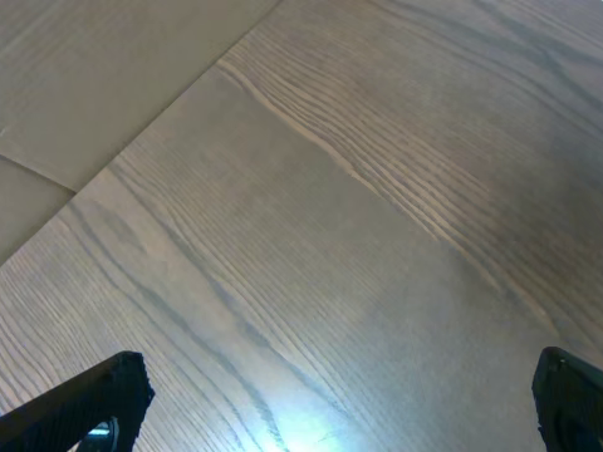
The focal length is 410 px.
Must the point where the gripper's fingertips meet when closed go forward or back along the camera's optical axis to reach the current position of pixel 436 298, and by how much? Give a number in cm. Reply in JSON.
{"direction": "forward", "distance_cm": 29.3}

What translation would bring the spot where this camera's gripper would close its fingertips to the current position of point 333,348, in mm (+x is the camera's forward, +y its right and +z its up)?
(302, 26, -86)

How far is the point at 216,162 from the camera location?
501 millimetres

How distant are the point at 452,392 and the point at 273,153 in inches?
12.49

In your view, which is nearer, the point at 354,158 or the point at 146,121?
the point at 354,158

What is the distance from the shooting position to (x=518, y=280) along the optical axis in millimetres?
375

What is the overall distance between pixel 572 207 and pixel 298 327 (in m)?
0.30

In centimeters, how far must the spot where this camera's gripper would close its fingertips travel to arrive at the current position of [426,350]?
31.3

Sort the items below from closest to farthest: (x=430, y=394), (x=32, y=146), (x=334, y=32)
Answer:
(x=430, y=394), (x=32, y=146), (x=334, y=32)

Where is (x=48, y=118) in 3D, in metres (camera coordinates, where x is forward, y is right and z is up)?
(0.464, -0.276, 0.117)

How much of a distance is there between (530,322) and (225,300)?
0.30 metres

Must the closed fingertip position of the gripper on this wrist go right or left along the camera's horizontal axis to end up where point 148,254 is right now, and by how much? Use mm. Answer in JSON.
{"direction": "left", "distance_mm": 181}

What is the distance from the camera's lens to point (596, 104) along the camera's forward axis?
410mm

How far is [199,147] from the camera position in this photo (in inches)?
20.24

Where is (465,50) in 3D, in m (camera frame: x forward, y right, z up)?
(0.469, 0.195, 0.208)

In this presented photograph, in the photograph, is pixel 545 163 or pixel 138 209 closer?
pixel 545 163

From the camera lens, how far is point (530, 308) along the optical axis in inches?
14.34

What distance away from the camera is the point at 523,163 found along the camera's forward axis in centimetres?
40.9

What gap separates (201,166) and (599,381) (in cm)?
47.9

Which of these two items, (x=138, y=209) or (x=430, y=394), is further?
(x=138, y=209)

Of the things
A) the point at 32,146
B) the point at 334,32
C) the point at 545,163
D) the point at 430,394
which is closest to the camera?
the point at 430,394

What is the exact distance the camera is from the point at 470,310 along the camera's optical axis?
37.7 cm

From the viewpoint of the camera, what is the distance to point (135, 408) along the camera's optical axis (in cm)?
9.7

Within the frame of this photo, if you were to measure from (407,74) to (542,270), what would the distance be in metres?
0.27

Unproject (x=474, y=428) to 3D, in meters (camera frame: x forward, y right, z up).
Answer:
(0.346, 0.152, -0.178)

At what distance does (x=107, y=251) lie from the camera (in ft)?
1.63

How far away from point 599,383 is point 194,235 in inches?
17.48
